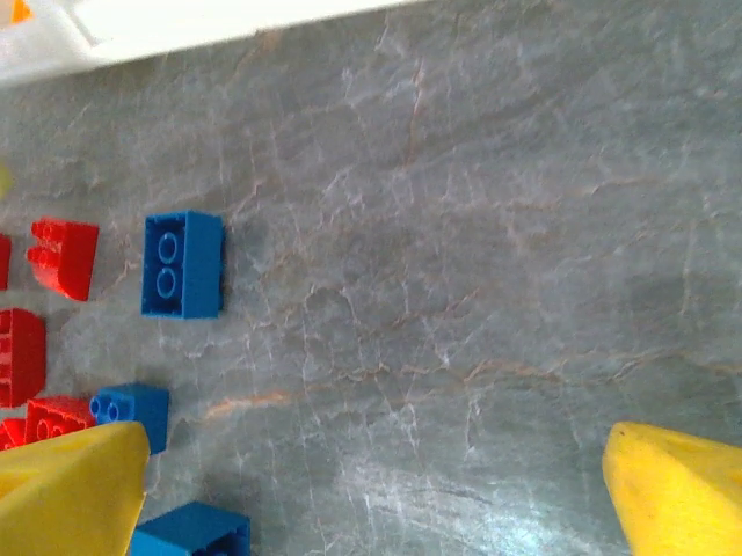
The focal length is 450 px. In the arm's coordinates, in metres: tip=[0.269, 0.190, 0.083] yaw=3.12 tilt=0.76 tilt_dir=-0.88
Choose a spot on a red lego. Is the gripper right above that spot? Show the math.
Red lego: at (63, 257)
Spot straight below the gripper: (485, 396)
Offset right in the image ≈ -0.240 m
Offset up in the image ≈ 0.062 m
Image right, in the arm's axes = (cos(yaw), sin(yaw)) = (cos(3.12), sin(3.12)) = (-1.000, 0.022)
Image up, in the arm's axes = (-sin(yaw), cos(yaw)) = (-0.022, -1.000)
Move = offset right × image right + offset up × image up = -0.240 × (-1.000, 0.022) + 0.062 × (-0.022, -1.000) = (0.239, -0.067) m
Target = tip + move = (0.269, 0.190) + (0.239, -0.067) = (0.508, 0.123) m
Distance to move = √(0.239² + (-0.067)²) = 0.248 m
Lined up (within 0.02 m)? 0.248 ≥ 0.02, so no
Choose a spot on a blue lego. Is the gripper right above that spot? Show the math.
Blue lego: at (183, 242)
Spot straight below the gripper: (485, 396)
Offset right in the image ≈ -0.130 m
Offset up in the image ≈ 0.060 m
Image right, in the arm's axes = (cos(yaw), sin(yaw)) = (cos(3.12), sin(3.12)) = (-1.000, 0.022)
Image up, in the arm's axes = (-sin(yaw), cos(yaw)) = (-0.022, -1.000)
Move = offset right × image right + offset up × image up = -0.130 × (-1.000, 0.022) + 0.060 × (-0.022, -1.000) = (0.129, -0.063) m
Target = tip + move = (0.269, 0.190) + (0.129, -0.063) = (0.398, 0.127) m
Distance to move = √(0.129² + (-0.063)²) = 0.144 m
Lined up (within 0.02 m)? 0.144 ≥ 0.02, so no
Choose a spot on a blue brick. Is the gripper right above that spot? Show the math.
Blue brick: at (128, 402)
Spot straight below the gripper: (485, 396)
Offset right in the image ≈ -0.171 m
Offset up in the image ≈ -0.015 m
Image right, in the arm's axes = (cos(yaw), sin(yaw)) = (cos(3.12), sin(3.12)) = (-1.000, 0.022)
Image up, in the arm's axes = (-sin(yaw), cos(yaw)) = (-0.022, -1.000)
Move = offset right × image right + offset up × image up = -0.171 × (-1.000, 0.022) + (-0.015) × (-0.022, -1.000) = (0.171, 0.011) m
Target = tip + move = (0.269, 0.190) + (0.171, 0.011) = (0.440, 0.201) m
Distance to move = √(0.171² + 0.011²) = 0.171 m
Lined up (within 0.02 m)? 0.171 ≥ 0.02, so no
